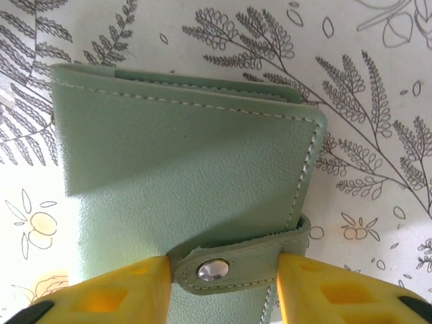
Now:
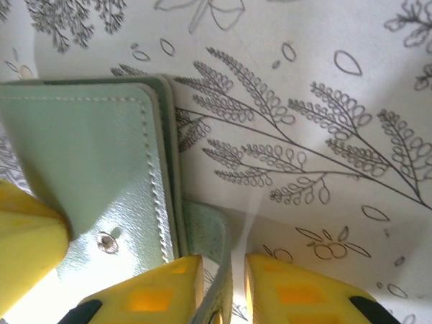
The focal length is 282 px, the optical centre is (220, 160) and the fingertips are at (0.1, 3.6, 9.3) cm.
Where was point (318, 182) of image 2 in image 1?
[378, 183]
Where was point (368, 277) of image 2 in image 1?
[369, 254]
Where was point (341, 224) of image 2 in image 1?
[374, 216]
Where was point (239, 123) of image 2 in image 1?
[350, 121]
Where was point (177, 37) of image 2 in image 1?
[342, 26]
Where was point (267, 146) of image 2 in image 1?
[359, 146]
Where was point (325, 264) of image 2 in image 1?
[346, 242]
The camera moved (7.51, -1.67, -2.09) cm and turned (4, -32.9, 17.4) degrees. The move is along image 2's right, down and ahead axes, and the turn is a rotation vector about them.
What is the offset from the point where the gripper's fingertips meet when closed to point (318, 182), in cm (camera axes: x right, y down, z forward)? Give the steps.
Match in image 1: (378, 183)
Lens distortion: small
With the camera's turn undone = (378, 183) rotated by (-4, 32.9, -17.4) degrees = (756, 101)
Parallax in x = 756 - 318 = 438 px
Pixels from centre = 756 - 220 = 536 px
Depth = (focal length × move right - pixels from centre × move ahead) / parallax = (282 × 7.51 - 536 × (-2.09)) / 438 = (2117.82 - (-1120.24)) / 438 = 3238.06 / 438 = 7.4 cm
Right of the camera = (x - centre x) × depth / focal length = (318 - 220) × 7.4 / 282 = 2.6 cm
Down from the camera = (y - centre y) × depth / focal length = (182 - 160) × 7.4 / 282 = 0.6 cm
From the fingertips = (right, down, depth) - fingertips = (2.6, 0.6, 7.4) - (0.1, 3.6, 9.3) = (2.5, -3.0, -1.9) cm
Would closing now pinch that exact spot? no
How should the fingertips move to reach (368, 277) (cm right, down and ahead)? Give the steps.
Match in image 1: (369, 254)
Lens distortion: small
With the camera's turn undone = (369, 254) rotated by (-4, 32.9, -17.4) degrees = (800, 237)
Parallax in x = 800 - 368 = 432 px
Pixels from centre = 800 - 220 = 580 px
Depth = (focal length × move right - pixels from centre × move ahead) / parallax = (282 × 7.51 - 580 × (-2.09)) / 432 = (2117.82 - (-1212.2)) / 432 = 3330.02 / 432 = 7.7 cm
Right of the camera = (x - centre x) × depth / focal length = (368 - 220) × 7.7 / 282 = 4.0 cm
Down from the camera = (y - centre y) × depth / focal length = (277 - 160) × 7.7 / 282 = 3.2 cm
From the fingertips = (right, down, depth) - fingertips = (4.0, 3.2, 7.7) - (0.1, 3.6, 9.3) = (3.9, -0.4, -1.6) cm
Would closing now pinch that exact spot? maybe
